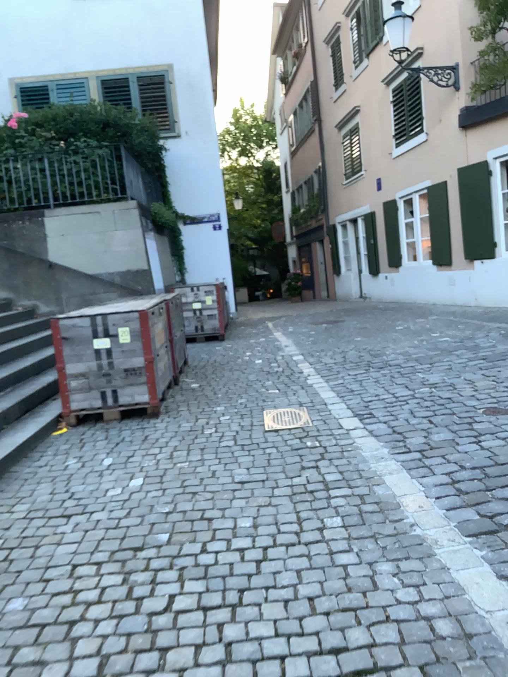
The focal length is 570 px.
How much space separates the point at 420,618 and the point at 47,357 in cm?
386

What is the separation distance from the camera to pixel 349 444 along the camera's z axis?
3770 millimetres

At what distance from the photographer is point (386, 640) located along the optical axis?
1882 millimetres

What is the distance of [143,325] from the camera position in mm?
4848

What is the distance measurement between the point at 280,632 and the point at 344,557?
526 mm

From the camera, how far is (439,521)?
262cm

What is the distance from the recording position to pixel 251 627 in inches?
79.5

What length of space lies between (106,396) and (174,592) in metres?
2.78

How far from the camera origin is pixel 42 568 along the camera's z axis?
2.54 m

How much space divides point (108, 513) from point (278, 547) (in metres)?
1.02

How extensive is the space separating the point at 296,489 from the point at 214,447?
962mm

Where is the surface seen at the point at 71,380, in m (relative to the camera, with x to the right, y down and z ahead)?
(-1.54, 0.42, 4.83)

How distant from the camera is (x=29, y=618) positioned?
7.18 ft

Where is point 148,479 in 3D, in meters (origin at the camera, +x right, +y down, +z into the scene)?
(-0.64, 0.90, 3.48)

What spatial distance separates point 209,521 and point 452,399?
2363mm

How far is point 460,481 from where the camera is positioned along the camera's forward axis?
2.96m

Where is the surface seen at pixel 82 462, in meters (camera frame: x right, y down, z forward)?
(-1.16, 0.90, 3.87)

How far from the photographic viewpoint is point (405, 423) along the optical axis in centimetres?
402
